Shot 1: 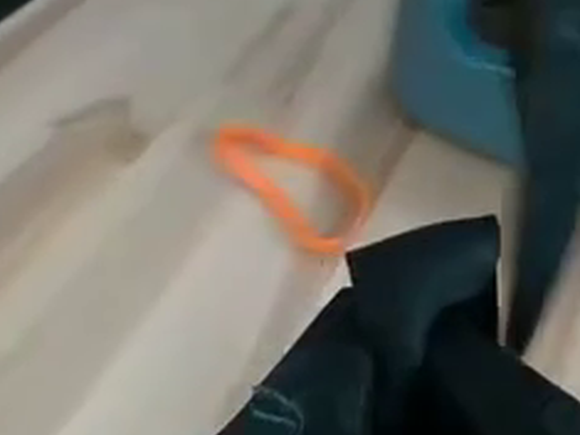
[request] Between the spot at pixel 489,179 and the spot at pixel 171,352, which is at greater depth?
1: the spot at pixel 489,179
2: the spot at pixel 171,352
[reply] 1
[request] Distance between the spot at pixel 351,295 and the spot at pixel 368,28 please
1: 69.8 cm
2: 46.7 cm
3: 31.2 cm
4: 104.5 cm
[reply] 3
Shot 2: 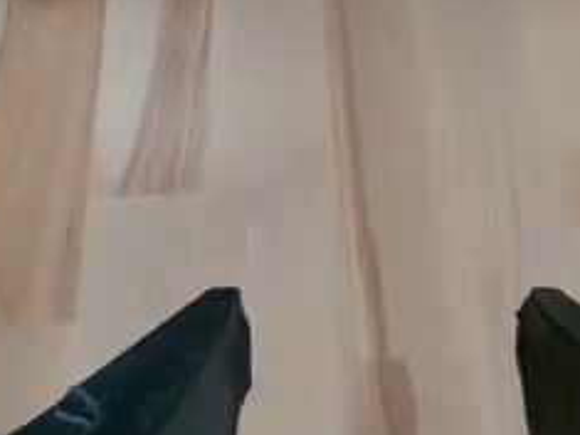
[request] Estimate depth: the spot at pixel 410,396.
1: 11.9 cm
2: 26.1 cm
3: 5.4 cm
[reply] 2
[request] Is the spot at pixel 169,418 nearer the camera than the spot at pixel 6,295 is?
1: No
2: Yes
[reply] 2
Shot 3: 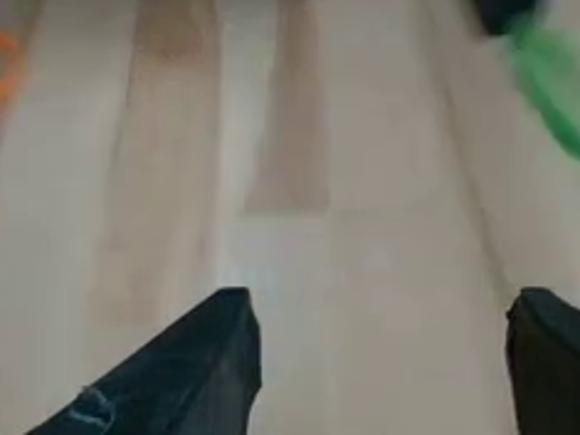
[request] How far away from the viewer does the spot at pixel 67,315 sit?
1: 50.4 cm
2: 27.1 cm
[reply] 2
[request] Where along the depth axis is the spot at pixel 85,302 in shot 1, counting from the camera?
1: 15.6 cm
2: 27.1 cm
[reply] 2
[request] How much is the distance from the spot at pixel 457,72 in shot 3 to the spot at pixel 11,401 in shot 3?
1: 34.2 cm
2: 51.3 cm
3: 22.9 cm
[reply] 3
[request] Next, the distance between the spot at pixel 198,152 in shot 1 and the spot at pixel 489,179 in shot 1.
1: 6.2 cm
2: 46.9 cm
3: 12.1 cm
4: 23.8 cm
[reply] 3
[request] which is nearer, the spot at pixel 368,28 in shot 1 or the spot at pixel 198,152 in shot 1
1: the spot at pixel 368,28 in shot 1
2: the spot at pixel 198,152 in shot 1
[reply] 2
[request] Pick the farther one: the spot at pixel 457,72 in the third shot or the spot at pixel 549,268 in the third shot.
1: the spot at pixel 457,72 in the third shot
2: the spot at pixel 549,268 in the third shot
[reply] 1
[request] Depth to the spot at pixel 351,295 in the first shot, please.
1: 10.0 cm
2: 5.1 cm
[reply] 1
